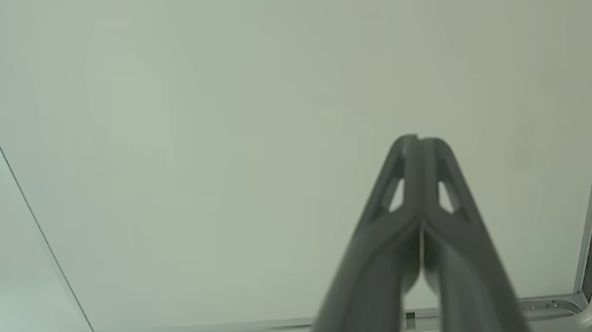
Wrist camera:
**which one is more distant the surface at (353,189) or the surface at (63,245)**
That would be the surface at (63,245).

**From where this photo was taken, how far away is the surface at (155,188)? (Unit: cm)**
About 103.6 cm.

**For this image, is the surface at (240,247) less than 56 cm away from the camera?**
no

